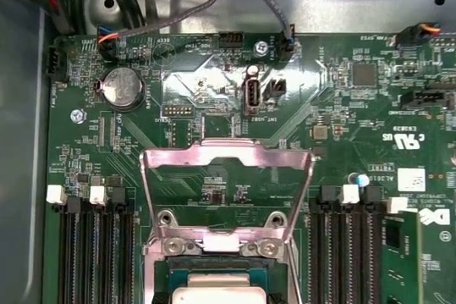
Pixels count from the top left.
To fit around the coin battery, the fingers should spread 2.1 cm.
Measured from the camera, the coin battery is 16.8 cm away.
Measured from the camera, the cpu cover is 11.5 cm away.
